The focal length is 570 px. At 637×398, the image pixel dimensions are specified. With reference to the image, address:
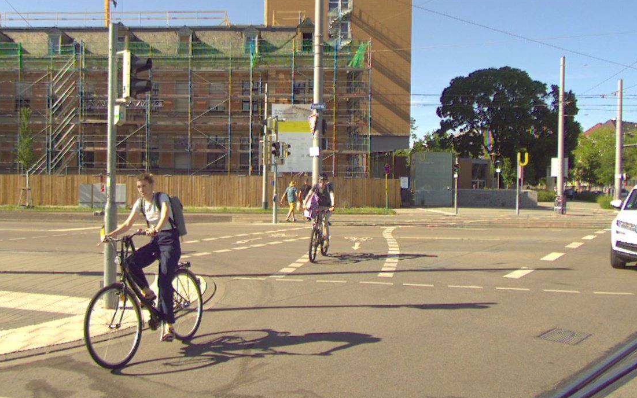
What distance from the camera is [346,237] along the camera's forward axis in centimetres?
1657

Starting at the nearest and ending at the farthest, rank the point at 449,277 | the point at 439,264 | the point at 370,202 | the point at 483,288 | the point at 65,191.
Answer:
the point at 483,288 → the point at 449,277 → the point at 439,264 → the point at 65,191 → the point at 370,202

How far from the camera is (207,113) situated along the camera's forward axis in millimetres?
43293

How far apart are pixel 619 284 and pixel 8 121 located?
42.8 metres

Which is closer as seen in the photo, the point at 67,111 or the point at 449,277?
the point at 449,277

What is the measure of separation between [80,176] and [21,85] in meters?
11.7

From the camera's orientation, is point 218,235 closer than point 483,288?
No

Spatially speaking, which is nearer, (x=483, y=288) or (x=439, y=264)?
(x=483, y=288)

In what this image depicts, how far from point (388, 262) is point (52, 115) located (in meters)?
38.4

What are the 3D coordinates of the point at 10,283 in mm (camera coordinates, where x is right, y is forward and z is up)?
(-4591, 8013, -1221)

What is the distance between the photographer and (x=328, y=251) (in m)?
13.4

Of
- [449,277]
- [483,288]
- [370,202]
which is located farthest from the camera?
[370,202]

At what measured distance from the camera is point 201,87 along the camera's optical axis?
43616 mm

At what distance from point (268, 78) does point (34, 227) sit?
26.2 meters

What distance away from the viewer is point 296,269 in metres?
10.9

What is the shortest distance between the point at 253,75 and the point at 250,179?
974 cm

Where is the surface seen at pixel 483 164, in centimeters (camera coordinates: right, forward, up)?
(2166, 8176, 453)

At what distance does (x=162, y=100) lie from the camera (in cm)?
4329

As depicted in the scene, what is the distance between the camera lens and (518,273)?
10859 millimetres

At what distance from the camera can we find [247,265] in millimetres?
11141

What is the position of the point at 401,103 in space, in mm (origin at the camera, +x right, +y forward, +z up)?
(9792, 72596, 11222)

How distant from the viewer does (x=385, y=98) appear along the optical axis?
7245 cm

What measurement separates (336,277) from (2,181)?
34244 mm
